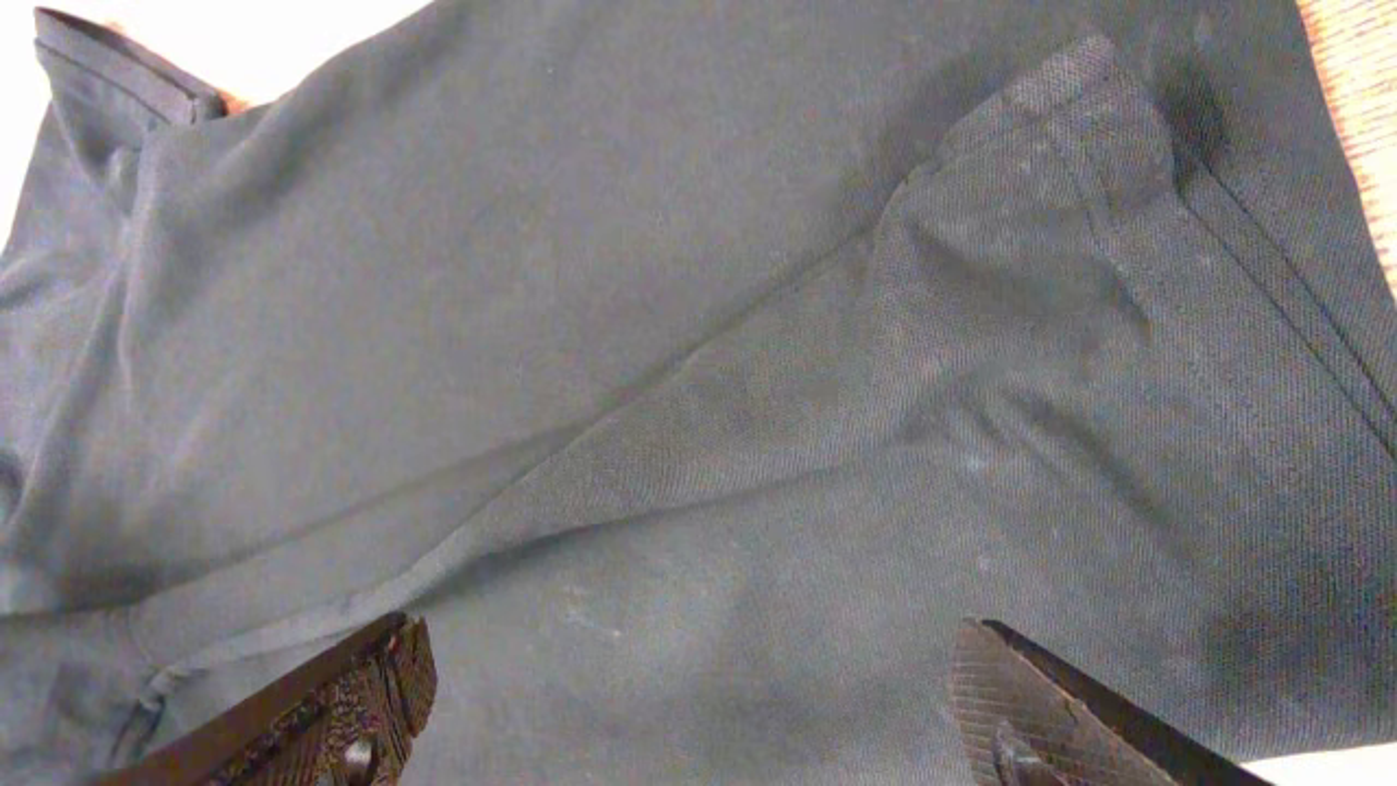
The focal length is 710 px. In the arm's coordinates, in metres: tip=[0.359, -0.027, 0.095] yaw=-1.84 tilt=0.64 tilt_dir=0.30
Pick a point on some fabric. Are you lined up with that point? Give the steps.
Fabric: pixel (721, 372)
Spot straight below the gripper: (838, 556)
Gap right in the picture ≈ -0.034 m
Gap up in the picture ≈ 0.052 m
Picture right, in the arm's axes = (cos(yaw), sin(yaw)) = (cos(-1.84), sin(-1.84)) = (-0.266, -0.964)
Picture up, in the arm's axes = (-sin(yaw), cos(yaw)) = (0.964, -0.266)
Move = gap right × picture right + gap up × picture up = -0.034 × (-0.266, -0.964) + 0.052 × (0.964, -0.266) = (0.059, 0.019) m
Goal = tip + move = (0.359, -0.027) + (0.059, 0.019) = (0.418, -0.008) m
Length of the move = √(0.059² + 0.019²) = 0.062 m
Lined up (within 0.02 m)? 0.062 ≥ 0.02, so no
